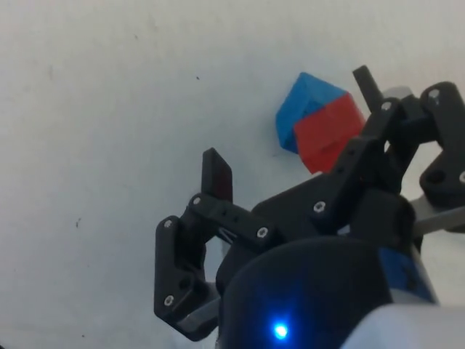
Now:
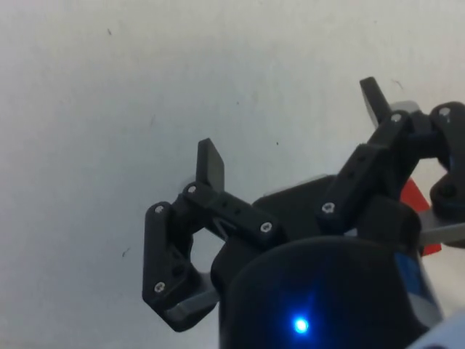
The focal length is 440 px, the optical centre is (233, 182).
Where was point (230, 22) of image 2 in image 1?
out of view
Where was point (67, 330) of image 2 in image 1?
[50, 307]
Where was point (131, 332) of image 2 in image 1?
[113, 303]
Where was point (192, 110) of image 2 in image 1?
[90, 55]
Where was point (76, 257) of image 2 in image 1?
[31, 233]
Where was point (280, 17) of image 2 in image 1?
out of view
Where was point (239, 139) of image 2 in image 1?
[154, 81]
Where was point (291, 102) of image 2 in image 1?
[198, 25]
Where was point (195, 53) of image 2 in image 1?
out of view
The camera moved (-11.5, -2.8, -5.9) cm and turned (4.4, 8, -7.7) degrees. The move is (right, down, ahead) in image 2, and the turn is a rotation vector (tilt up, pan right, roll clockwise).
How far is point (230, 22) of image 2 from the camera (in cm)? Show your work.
Same point in image 1: out of view, so can't triangulate
Depth ≈ 37.0 cm
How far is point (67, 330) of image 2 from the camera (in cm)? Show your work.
Same point in image 1: (50, 307)
Lens distortion: small
Corrected for the turn = (50, 307) rotated by (-4.4, -8, 7.7) degrees = (-52, 323)
Disparity in x = -52 - 67 = -119 px
Pixels from centre = -52 - 233 = -285 px
Depth = (focal length × move right - pixels from centre × move ahead) / disparity = (440 × (-11.5) - (-285) × (-5.9)) / (-119) = (-5060 - 1681.5) / (-119) = -6741.5 / (-119) = 56.7 cm
